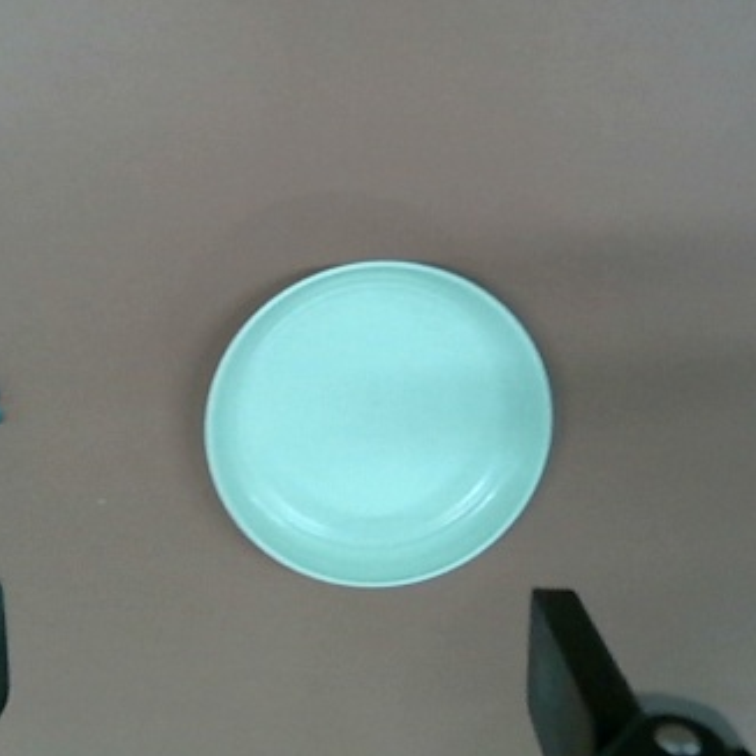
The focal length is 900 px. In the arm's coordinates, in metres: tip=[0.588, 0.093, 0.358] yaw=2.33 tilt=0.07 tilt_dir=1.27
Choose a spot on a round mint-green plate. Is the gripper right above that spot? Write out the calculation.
Round mint-green plate: at (379, 406)
Where the gripper would land: (287, 274)
Offset right in the image ≈ 0.053 m
Offset up in the image ≈ -0.081 m
Image right, in the arm's axes = (cos(yaw), sin(yaw)) = (cos(2.33), sin(2.33)) = (-0.688, 0.725)
Image up, in the arm's axes = (-sin(yaw), cos(yaw)) = (-0.725, -0.688)
Move = offset right × image right + offset up × image up = 0.053 × (-0.688, 0.725) + (-0.081) × (-0.725, -0.688) = (0.022, 0.094) m
New position = tip + move = (0.588, 0.093) + (0.022, 0.094) = (0.610, 0.187) m
Length of the move = √(0.022² + 0.094²) = 0.097 m
Lined up (within 0.02 m)? 0.097 ≥ 0.02, so no
